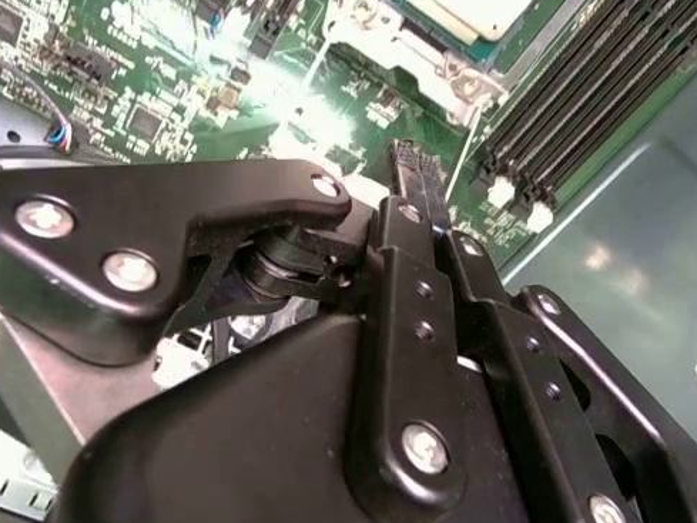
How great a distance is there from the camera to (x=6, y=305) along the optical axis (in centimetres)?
6.9

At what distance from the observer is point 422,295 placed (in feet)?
0.322

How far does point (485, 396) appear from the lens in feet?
0.306

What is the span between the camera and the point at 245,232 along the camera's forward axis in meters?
0.102

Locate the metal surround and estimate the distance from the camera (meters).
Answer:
(389, 36), 0.195 meters

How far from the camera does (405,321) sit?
0.088m

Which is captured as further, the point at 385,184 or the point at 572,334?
the point at 385,184

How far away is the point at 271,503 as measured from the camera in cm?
5.9

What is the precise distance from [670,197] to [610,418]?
4.49 inches

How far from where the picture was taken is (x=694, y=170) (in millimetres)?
184

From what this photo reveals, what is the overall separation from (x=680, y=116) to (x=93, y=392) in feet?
0.702

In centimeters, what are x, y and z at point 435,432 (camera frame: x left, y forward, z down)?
(-1.1, 7.0, 2.1)

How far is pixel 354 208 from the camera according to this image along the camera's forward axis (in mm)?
136

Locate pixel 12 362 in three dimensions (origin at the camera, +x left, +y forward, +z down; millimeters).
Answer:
(41, 70, 12)

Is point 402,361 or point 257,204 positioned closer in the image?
point 402,361

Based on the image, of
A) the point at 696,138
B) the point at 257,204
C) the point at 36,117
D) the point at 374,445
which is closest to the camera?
the point at 374,445

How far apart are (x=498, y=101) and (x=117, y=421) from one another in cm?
18.5

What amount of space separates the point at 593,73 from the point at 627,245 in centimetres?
6.5
